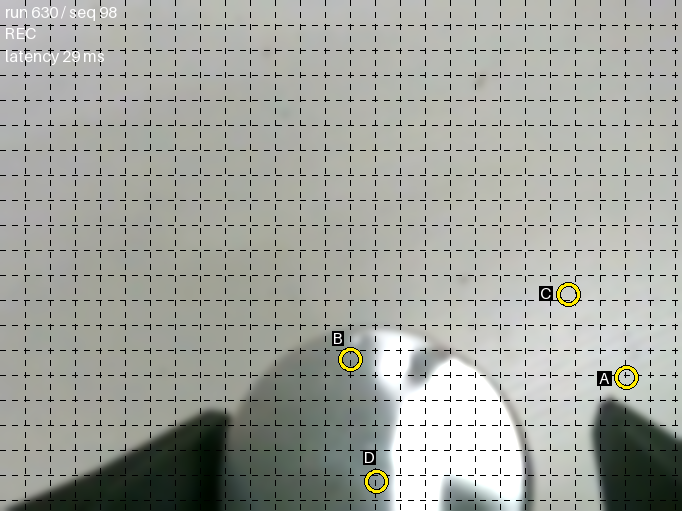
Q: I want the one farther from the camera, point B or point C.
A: Point C.
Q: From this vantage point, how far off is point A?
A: 265 millimetres.
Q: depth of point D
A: 124 millimetres.
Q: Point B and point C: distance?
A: 171 millimetres.
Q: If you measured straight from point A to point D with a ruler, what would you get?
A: 176 millimetres.
